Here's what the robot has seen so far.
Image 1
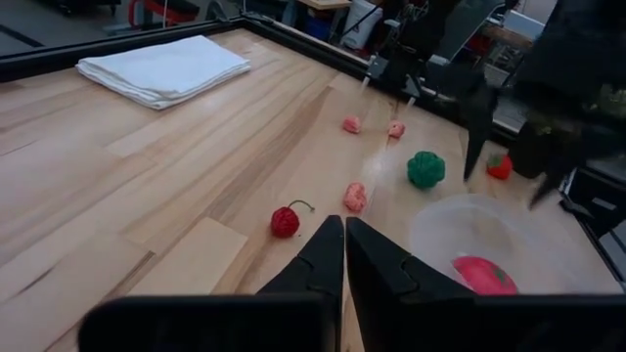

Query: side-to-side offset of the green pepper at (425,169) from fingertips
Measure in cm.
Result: 13.4 centimetres right
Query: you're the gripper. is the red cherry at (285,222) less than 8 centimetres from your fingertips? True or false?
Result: false
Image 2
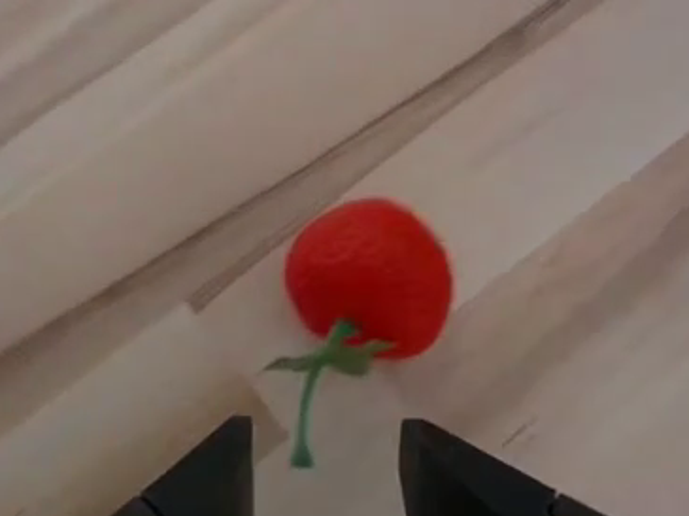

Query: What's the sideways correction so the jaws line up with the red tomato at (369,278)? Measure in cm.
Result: 1.1 centimetres right
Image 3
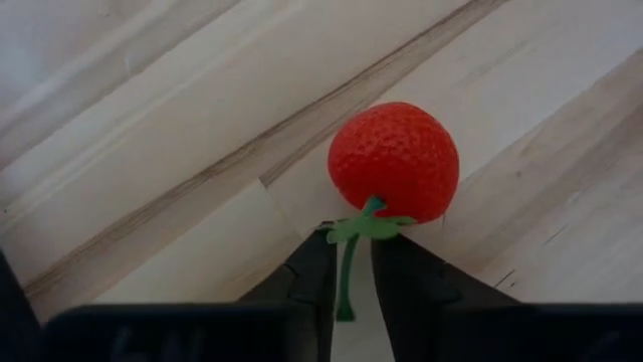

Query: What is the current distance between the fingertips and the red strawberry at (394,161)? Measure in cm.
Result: roughly 3.3 centimetres
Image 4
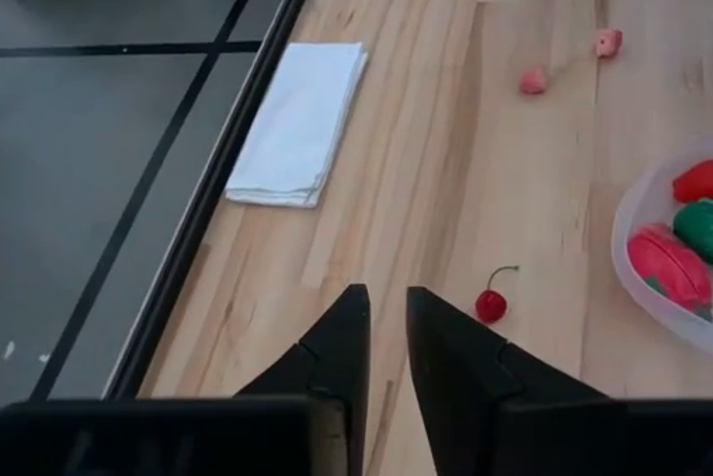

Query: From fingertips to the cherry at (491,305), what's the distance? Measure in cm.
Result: roughly 30.0 centimetres
